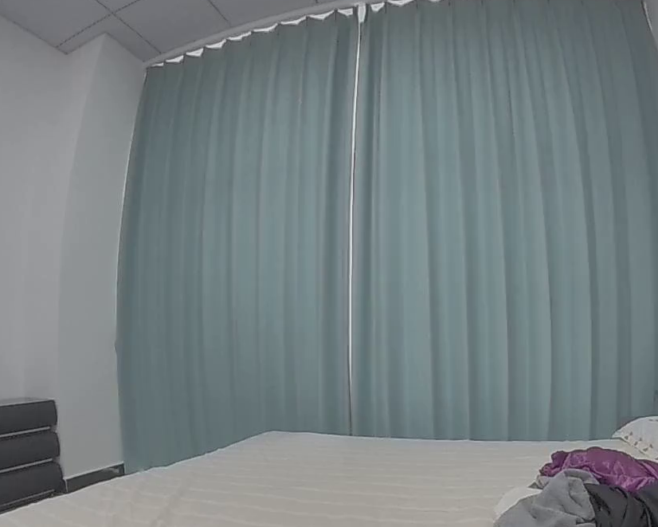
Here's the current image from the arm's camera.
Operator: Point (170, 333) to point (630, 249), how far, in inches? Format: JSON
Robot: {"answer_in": 101.5}
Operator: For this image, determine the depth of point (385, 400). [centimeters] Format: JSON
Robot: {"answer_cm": 192.0}
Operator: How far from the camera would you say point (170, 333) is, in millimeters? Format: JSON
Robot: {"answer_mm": 2481}
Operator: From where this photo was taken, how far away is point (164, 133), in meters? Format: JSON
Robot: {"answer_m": 2.862}
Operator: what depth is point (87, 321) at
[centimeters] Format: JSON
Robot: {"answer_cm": 245.7}
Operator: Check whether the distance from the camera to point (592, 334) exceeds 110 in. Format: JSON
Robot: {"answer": false}
